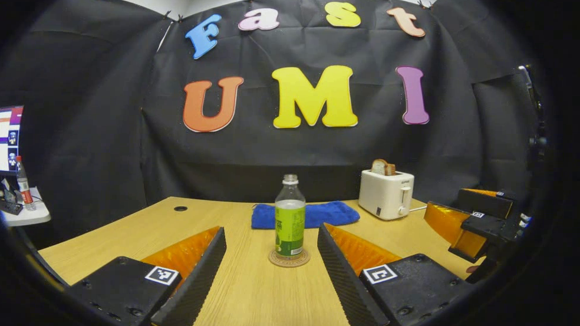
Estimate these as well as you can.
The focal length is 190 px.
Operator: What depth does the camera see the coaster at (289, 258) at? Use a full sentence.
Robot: The depth at the coaster at (289, 258) is 0.340 m.
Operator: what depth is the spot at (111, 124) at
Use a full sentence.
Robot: From where the picture was taken, the spot at (111, 124) is about 0.539 m away.
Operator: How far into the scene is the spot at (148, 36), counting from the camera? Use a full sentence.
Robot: The picture puts the spot at (148, 36) at a depth of 0.614 m.
